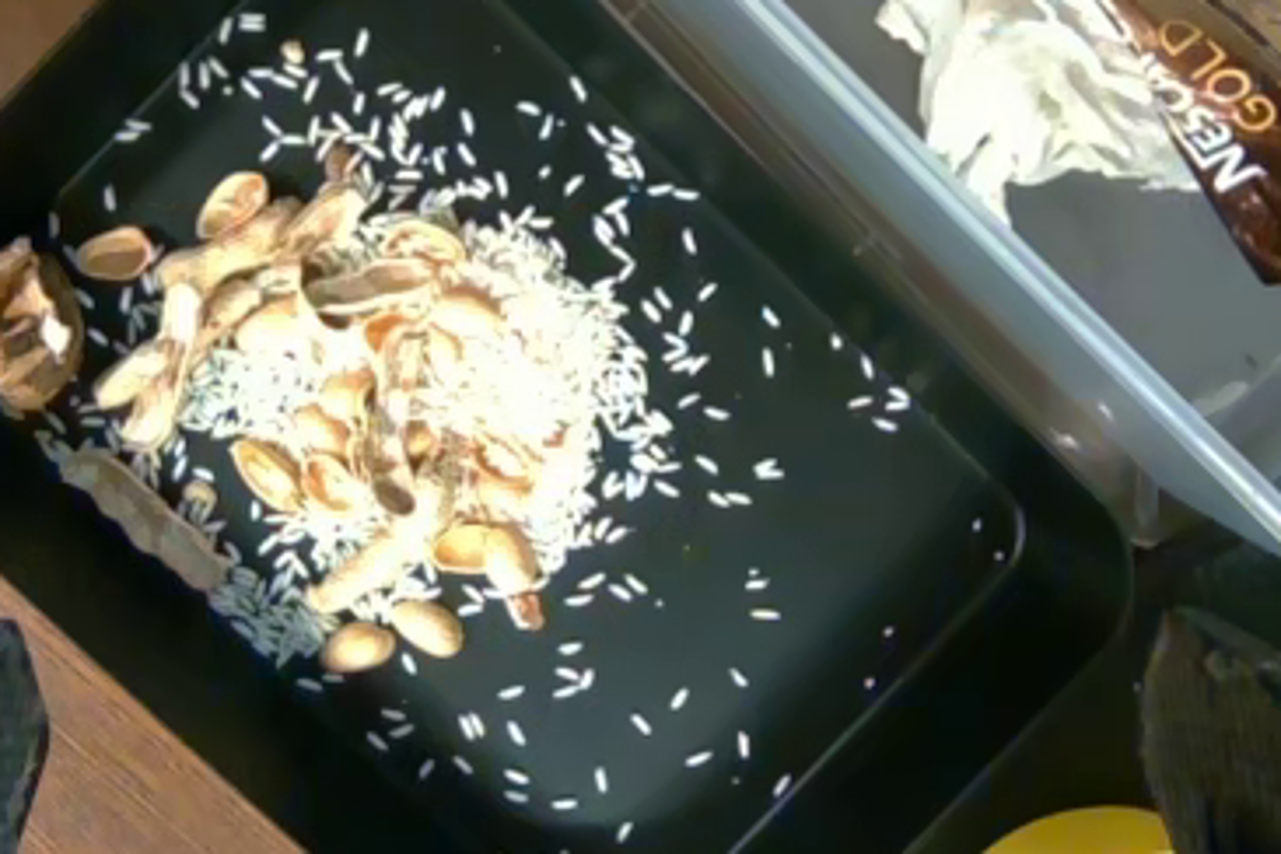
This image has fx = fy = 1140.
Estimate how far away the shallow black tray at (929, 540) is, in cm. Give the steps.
Physical span ~ 19.7 cm
Opposite edges: (200, 747), (755, 158)
Span in the image = sqrt((755 - 200)**2 + (747 - 158)**2) = 809 px
Depth = focal length * physical span / span in the image = 1140 * 19.7 / 809 = 27.8 cm
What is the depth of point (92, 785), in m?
0.298
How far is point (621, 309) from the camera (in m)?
0.297
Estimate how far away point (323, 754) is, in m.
0.290
